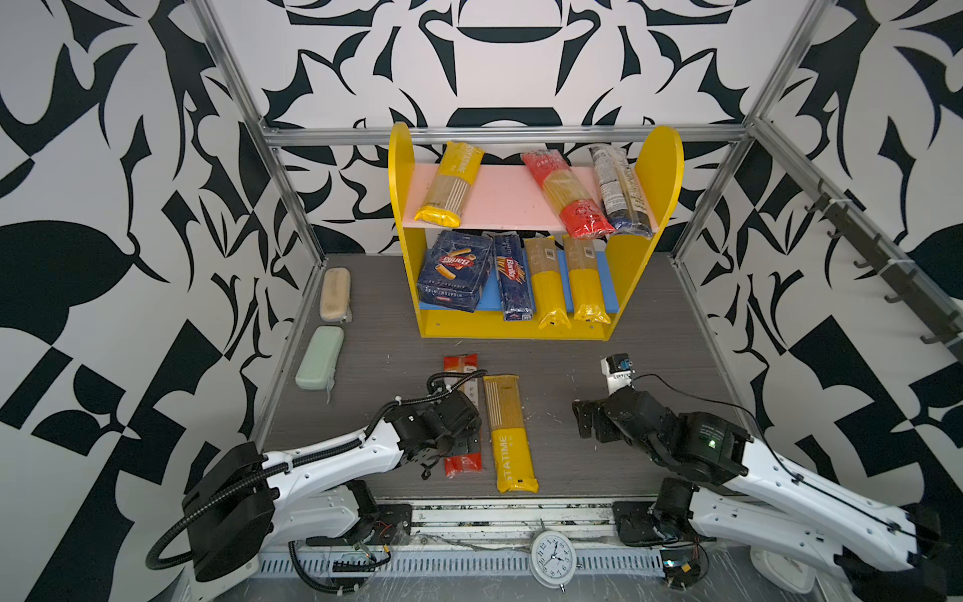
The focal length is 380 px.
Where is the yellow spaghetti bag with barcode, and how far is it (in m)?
(587, 281), 0.939 m
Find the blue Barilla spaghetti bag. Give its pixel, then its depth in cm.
(516, 289), 91.0 cm
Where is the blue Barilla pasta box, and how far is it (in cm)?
(453, 270), 91.7 cm
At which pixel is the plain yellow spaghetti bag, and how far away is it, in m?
(547, 279), 0.949 m
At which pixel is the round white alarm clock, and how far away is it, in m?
(552, 556), 0.685 m
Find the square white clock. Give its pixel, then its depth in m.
(782, 572), 0.671 m
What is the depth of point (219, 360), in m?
0.819
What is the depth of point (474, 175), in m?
0.821
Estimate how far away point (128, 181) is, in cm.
60.2
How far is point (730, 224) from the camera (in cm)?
103.6
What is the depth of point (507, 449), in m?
0.820
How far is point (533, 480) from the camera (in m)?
0.796
